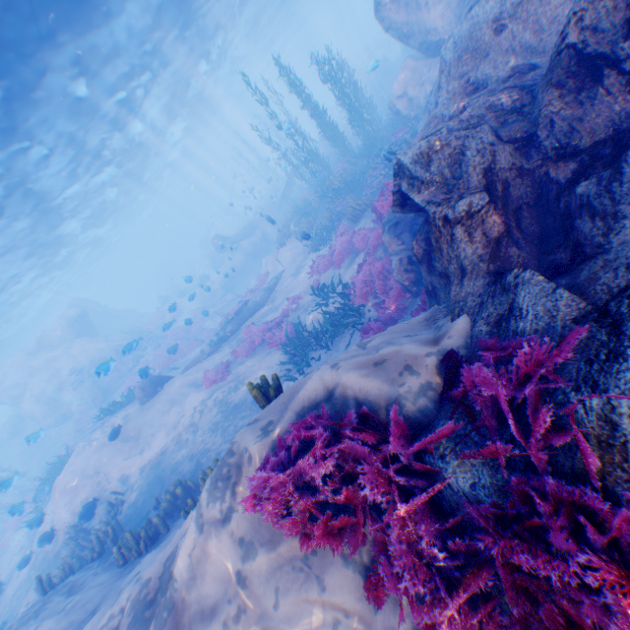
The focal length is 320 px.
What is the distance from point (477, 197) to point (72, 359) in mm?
32601

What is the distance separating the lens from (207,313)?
18.4 metres

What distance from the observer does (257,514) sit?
12.0ft

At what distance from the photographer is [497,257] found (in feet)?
13.5

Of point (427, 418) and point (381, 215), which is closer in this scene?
point (427, 418)

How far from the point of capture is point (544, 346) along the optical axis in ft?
8.32

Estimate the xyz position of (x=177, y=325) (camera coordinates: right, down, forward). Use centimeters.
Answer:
(-1232, 93, 2827)

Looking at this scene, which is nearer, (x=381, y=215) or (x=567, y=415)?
(x=567, y=415)

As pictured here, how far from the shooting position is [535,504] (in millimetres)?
2145

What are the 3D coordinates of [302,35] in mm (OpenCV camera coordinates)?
(-2286, -51855, 58531)

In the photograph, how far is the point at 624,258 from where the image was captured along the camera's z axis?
279cm

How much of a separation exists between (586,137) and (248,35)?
122 ft

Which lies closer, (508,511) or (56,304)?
(508,511)

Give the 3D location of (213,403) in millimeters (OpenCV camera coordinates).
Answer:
(-4086, 3533, 12633)

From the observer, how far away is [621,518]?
1829mm

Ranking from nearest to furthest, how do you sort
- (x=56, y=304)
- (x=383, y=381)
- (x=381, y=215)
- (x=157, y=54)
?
(x=383, y=381), (x=381, y=215), (x=157, y=54), (x=56, y=304)

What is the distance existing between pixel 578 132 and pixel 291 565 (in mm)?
6158

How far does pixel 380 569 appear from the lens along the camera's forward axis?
2.85 meters

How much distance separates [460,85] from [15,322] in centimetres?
4793

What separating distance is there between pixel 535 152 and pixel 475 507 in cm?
454

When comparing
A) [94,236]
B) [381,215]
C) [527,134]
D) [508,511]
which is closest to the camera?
[508,511]

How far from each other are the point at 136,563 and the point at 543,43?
13.3 m

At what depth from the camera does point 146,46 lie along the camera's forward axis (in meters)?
16.4
